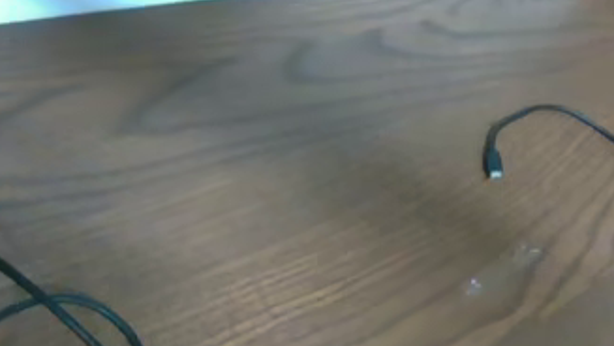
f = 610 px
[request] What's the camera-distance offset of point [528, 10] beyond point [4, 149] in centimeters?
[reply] approximately 27.7cm
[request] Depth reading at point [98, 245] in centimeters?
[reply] approximately 36.3cm
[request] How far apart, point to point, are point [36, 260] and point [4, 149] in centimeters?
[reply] approximately 7.9cm
